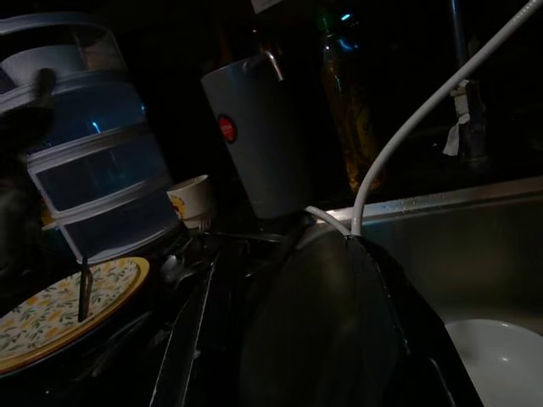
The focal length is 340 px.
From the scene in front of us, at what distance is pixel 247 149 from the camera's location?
1.636 ft

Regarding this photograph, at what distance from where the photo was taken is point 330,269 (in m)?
0.481

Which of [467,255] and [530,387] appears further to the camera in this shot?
[467,255]

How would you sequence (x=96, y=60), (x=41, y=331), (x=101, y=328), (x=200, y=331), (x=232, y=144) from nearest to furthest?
(x=200, y=331), (x=101, y=328), (x=41, y=331), (x=232, y=144), (x=96, y=60)

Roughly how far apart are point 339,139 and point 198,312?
1.485 feet

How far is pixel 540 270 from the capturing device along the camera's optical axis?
16.29 inches

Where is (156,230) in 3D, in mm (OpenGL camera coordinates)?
(-207, -61, -614)

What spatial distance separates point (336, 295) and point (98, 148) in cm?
44.5

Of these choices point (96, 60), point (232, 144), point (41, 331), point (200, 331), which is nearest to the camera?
point (200, 331)

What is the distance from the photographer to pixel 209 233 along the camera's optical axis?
1.743 feet

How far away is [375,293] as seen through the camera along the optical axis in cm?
7.9

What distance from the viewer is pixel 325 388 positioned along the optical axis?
427mm

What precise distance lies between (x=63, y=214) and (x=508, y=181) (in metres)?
0.668

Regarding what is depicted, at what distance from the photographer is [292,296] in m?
0.419

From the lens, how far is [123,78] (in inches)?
23.66

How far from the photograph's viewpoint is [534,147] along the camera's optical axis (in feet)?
1.435

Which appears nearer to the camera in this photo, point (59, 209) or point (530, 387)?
point (530, 387)

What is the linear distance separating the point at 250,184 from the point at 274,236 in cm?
9.4

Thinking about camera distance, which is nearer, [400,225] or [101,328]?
[101,328]

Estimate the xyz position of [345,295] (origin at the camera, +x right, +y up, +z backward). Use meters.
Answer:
(0.107, -0.144, -0.493)

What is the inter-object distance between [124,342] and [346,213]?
0.327 metres

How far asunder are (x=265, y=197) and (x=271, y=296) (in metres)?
0.176

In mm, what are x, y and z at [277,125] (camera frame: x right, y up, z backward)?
(9, 100, -484)
